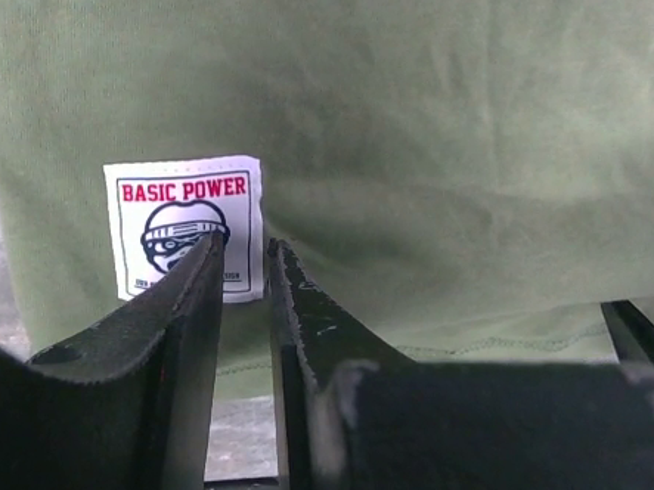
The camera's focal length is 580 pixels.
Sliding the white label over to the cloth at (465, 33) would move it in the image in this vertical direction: up.
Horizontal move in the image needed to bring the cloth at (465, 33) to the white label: left.
